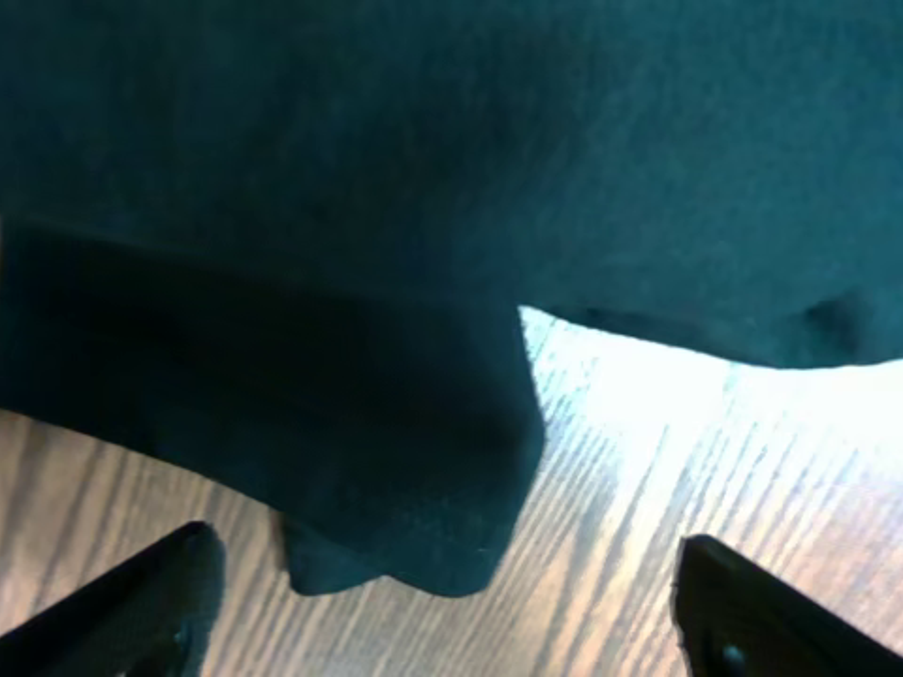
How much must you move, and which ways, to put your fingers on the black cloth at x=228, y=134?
left 3.4cm / up 5.9cm / forward 2.7cm
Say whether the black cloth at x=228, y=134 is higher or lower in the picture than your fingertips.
higher
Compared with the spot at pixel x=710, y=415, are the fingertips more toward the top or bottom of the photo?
bottom
